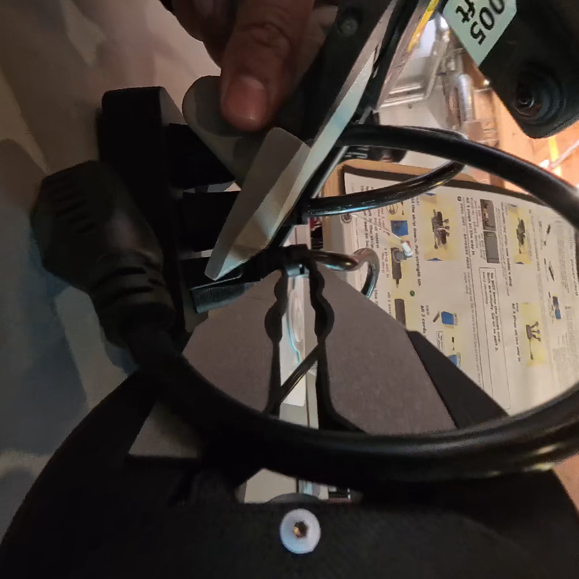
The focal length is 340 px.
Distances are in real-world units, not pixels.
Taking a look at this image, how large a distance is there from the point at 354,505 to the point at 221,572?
0.021 meters

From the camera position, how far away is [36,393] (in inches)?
4.31

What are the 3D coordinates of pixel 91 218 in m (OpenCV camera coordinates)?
(-0.057, -0.020, 0.101)

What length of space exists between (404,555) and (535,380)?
49.1cm

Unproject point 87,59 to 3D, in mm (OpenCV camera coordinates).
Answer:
(-83, -95, 146)

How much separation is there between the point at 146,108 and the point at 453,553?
160 mm

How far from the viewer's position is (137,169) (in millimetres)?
136

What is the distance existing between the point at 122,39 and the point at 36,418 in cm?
17.1

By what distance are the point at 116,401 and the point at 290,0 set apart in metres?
0.131

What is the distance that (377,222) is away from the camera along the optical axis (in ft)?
1.231

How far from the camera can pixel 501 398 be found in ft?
1.312

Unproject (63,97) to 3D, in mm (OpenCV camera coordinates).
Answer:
(-84, -71, 131)

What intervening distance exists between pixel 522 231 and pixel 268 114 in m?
0.464

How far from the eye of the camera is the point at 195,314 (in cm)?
15.2

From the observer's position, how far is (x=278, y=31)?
0.116 metres

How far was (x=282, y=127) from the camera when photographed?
4.71 inches

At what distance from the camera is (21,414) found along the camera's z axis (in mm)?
104

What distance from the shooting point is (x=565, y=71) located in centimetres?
13.1
